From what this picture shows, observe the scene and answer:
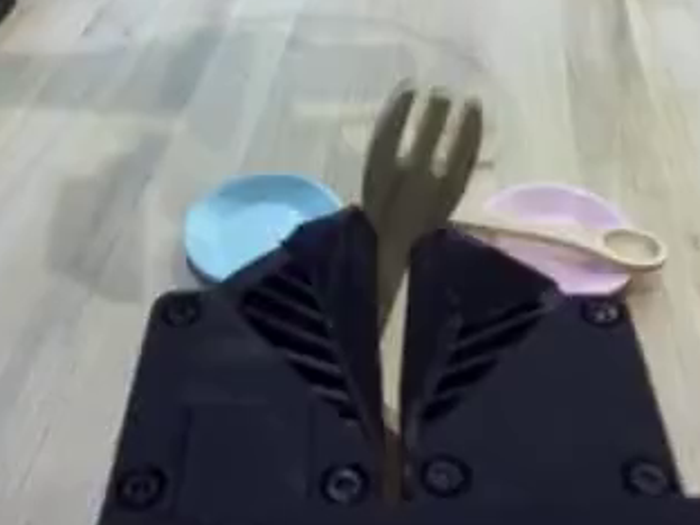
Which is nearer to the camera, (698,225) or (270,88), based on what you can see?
(698,225)

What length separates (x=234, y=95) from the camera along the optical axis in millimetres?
506

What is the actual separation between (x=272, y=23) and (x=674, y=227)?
12.35 inches

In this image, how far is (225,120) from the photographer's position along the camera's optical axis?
0.485 m

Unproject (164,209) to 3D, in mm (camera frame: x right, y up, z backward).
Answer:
(-95, 28, -427)

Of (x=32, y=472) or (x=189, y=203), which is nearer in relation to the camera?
(x=32, y=472)

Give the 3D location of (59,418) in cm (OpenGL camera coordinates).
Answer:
(-11.5, -6.1, -33.6)

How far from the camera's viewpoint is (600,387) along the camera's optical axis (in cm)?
13.2

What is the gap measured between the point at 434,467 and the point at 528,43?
18.91 inches

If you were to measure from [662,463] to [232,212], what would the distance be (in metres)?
0.319

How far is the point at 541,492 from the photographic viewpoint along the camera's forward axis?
0.112 m

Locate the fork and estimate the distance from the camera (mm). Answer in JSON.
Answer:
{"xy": [409, 200], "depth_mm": 196}

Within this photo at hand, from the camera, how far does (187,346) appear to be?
0.465 feet

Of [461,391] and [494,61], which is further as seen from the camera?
[494,61]

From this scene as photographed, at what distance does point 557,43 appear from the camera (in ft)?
1.801

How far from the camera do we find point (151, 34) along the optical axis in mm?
562

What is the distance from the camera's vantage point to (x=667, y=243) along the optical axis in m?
0.401

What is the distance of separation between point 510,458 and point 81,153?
15.66 inches
